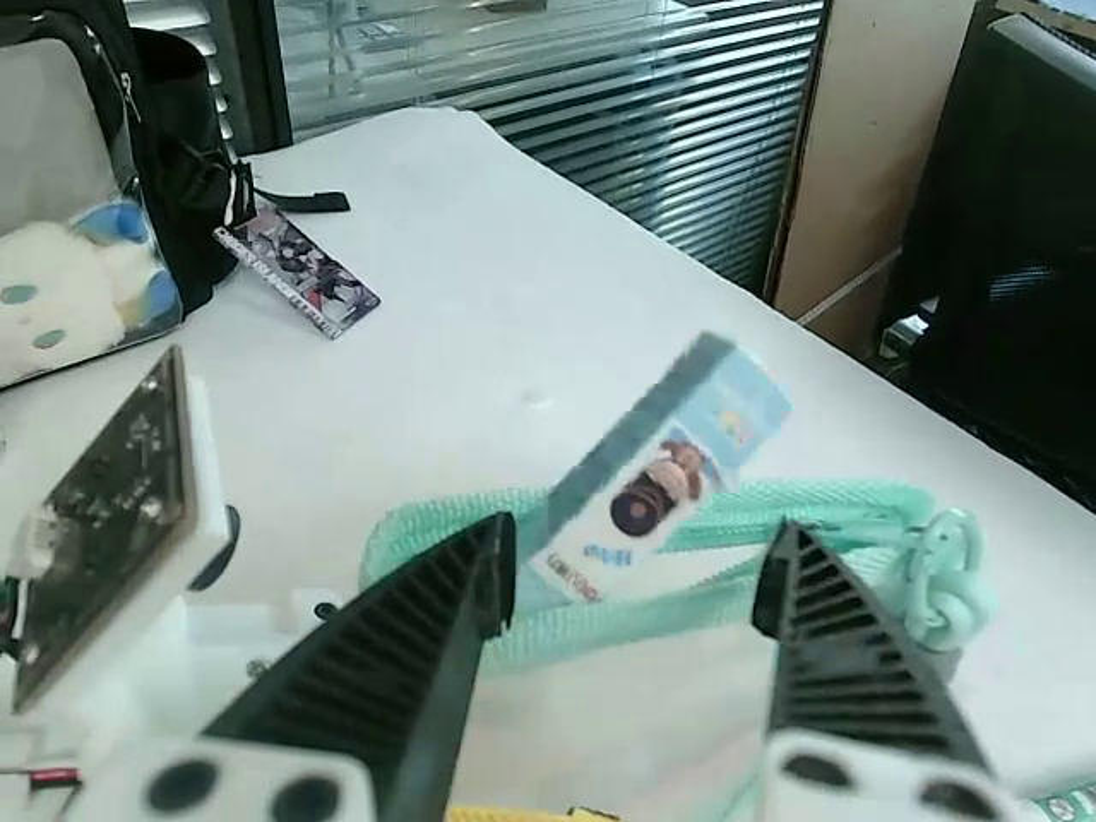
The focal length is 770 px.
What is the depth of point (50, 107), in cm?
37.0
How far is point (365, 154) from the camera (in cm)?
66.5
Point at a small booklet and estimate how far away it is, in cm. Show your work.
Pixel: (268, 244)
Opposite edges: (245, 223), (356, 319)
Span in pixels = √((356 - 245)² + (319 - 223)²) = 147 px
Actual span ≈ 9.6 cm
Distance = focal length × actual span / span in pixels = 770 × 9.6 / 147 = 50.3 cm
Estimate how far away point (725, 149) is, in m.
1.120
